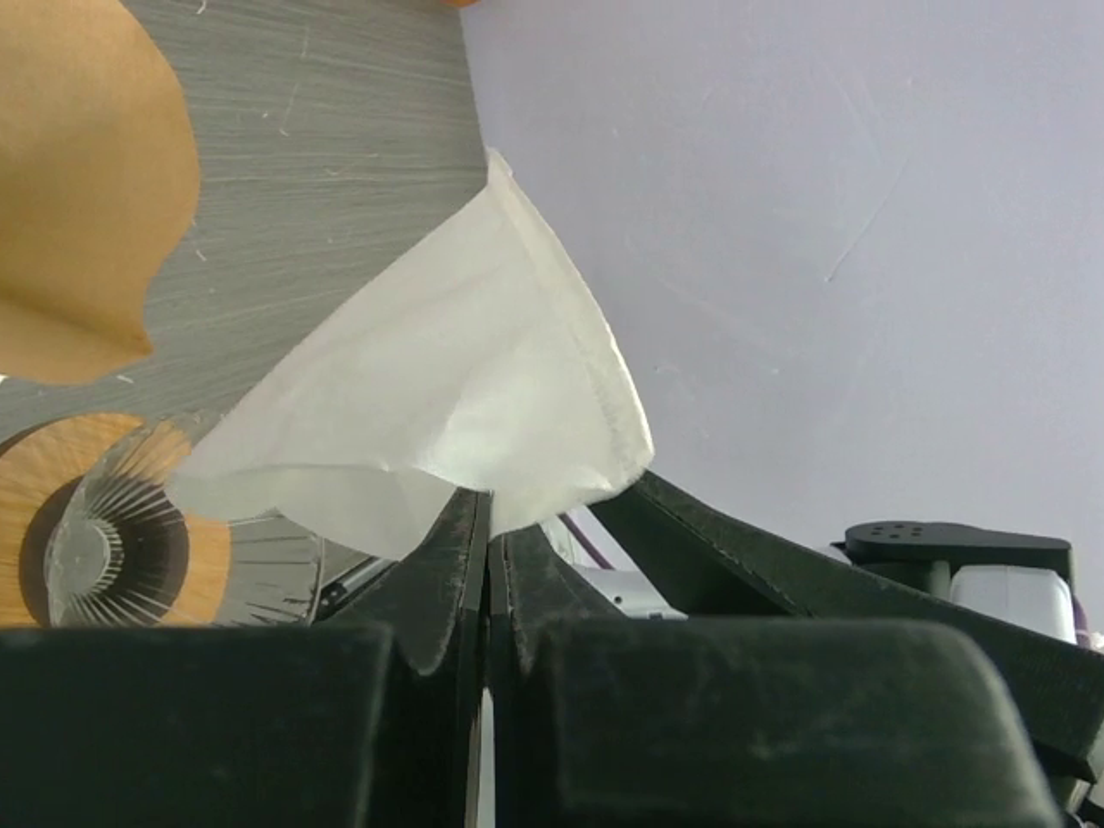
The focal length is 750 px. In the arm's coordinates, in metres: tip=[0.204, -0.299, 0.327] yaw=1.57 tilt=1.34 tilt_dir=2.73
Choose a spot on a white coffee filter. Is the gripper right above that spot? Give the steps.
White coffee filter: at (454, 388)
Where the gripper would land: (348, 516)
Error right in the image ≈ 0.005 m
Error up in the image ≈ 0.027 m
Image right, in the arm's axes = (cos(yaw), sin(yaw)) = (cos(1.57), sin(1.57)) = (0.001, 1.000)
Image up, in the arm's axes = (-sin(yaw), cos(yaw)) = (-1.000, 0.001)
Move = error right × image right + error up × image up = 0.005 × (0.001, 1.000) + 0.027 × (-1.000, 0.001) = (-0.027, 0.005) m
Goal = tip + move = (0.204, -0.299) + (-0.027, 0.005) = (0.177, -0.294) m
Distance to move = √((-0.027)² + 0.005²) = 0.027 m
Lined up (within 0.02 m)? 0.027 ≥ 0.02, so no
